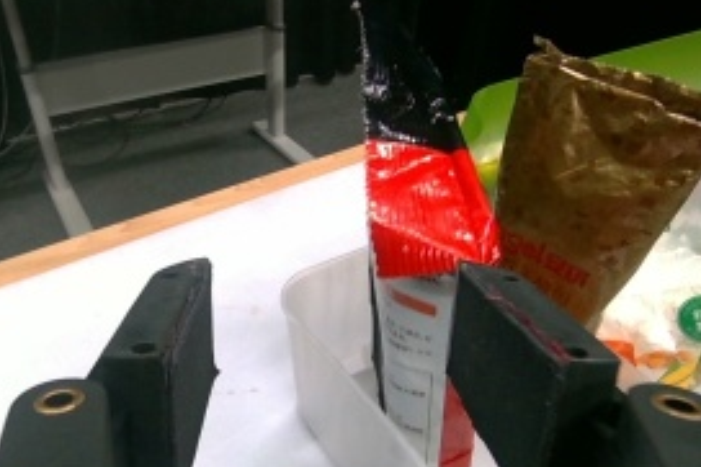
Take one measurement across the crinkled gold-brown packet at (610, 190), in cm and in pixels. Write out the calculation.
True span ≈ 7.8 cm
Edge pixels: (506, 138), (668, 219)
Span in pixels = sqrt((668 - 506)^2 + (219 - 138)^2) = 181 px
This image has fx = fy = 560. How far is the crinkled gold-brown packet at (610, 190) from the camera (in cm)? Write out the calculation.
Depth = focal length * true span / span in pixels = 560 * 7.8 / 181 = 24.1 cm
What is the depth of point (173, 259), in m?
0.443
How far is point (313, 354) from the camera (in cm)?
26.3
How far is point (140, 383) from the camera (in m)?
0.072
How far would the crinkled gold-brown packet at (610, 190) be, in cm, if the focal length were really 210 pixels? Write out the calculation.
Depth = focal length * true span / span in pixels = 210 * 7.8 / 181 = 9.0 cm
